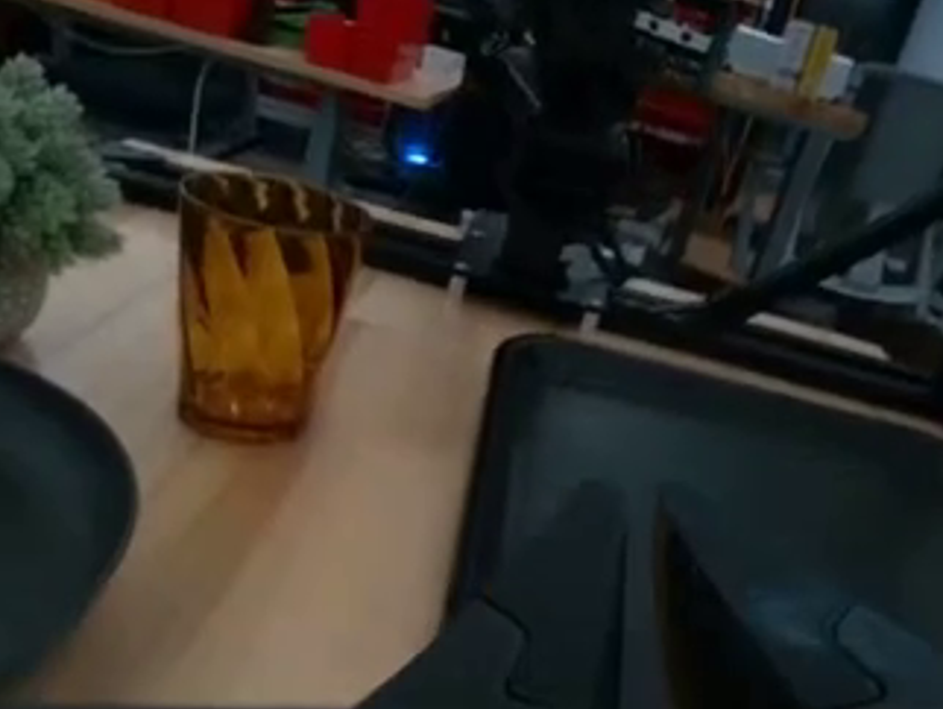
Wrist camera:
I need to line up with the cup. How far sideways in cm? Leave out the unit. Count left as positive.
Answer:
13.8
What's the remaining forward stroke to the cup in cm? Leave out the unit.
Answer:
31.2
